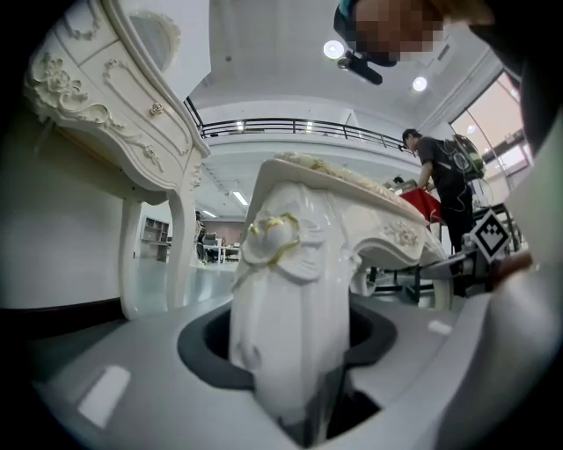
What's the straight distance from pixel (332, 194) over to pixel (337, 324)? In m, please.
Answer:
0.09 metres
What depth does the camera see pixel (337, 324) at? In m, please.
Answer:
0.06 metres
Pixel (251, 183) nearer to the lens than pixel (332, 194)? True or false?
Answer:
false
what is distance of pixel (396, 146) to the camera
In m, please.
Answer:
2.82 metres
